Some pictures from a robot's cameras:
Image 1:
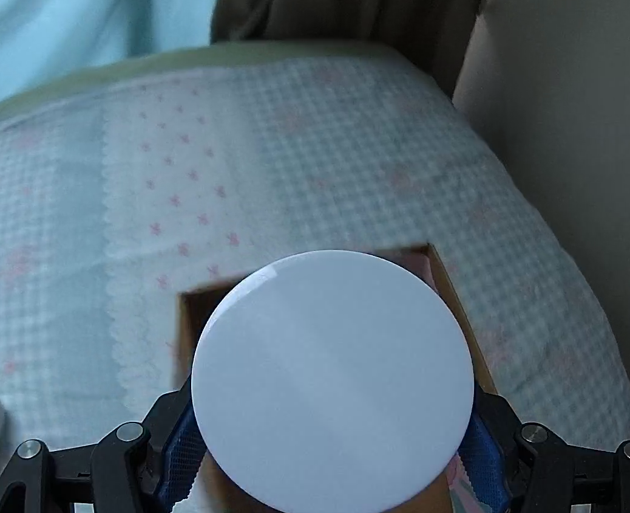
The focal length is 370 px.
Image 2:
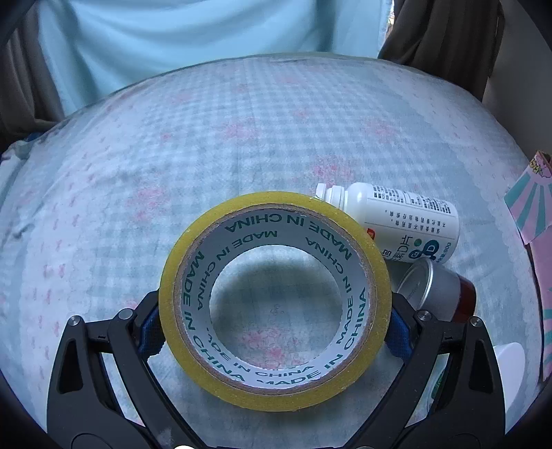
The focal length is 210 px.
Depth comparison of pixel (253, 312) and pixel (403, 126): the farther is pixel (403, 126).
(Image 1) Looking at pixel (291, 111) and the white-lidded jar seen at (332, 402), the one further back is pixel (291, 111).
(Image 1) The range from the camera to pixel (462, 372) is 0.084 m.
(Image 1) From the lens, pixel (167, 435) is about 0.077 m away.
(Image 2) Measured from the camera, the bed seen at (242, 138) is 0.216 m away.
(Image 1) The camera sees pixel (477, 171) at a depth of 0.474 m.
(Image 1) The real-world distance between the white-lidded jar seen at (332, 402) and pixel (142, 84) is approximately 0.542 m.
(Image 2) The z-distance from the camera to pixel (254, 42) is 0.553 m.
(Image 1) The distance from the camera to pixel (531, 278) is 0.385 m.
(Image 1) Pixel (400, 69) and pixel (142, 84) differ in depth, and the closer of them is pixel (142, 84).
